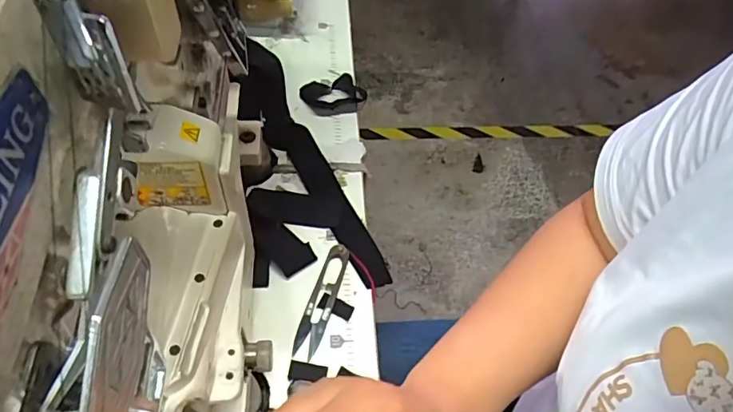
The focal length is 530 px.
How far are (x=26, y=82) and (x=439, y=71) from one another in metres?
2.200

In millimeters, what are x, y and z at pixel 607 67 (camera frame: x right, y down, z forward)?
(860, -495, 1896)

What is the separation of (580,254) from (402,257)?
1.076m

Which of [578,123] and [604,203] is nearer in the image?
[604,203]

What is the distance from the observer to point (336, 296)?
453 mm

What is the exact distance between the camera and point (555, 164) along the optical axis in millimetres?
1695

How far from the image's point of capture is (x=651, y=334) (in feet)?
0.936

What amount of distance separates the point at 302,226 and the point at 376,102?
164.2 cm

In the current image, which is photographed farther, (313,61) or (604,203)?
(313,61)

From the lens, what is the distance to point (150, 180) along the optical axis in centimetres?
31.2

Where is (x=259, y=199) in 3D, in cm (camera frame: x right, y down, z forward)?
(-10.0, -0.6, 50.0)

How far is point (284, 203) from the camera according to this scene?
502mm

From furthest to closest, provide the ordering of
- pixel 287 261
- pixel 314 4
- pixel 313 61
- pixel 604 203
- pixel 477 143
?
pixel 477 143 > pixel 314 4 > pixel 313 61 > pixel 287 261 > pixel 604 203

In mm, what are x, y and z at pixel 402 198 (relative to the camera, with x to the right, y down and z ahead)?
(111, -24, 1658)

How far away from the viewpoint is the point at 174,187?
318mm

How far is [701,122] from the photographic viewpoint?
0.986 feet

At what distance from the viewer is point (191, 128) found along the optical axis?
306 millimetres

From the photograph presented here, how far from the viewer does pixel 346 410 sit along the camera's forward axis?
265 millimetres

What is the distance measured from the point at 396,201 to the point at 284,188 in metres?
1.150

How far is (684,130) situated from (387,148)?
1.559 meters

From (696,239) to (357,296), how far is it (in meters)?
0.260

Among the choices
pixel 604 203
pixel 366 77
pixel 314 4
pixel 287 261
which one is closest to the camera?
pixel 604 203

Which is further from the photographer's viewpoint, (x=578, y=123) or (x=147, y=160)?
(x=578, y=123)
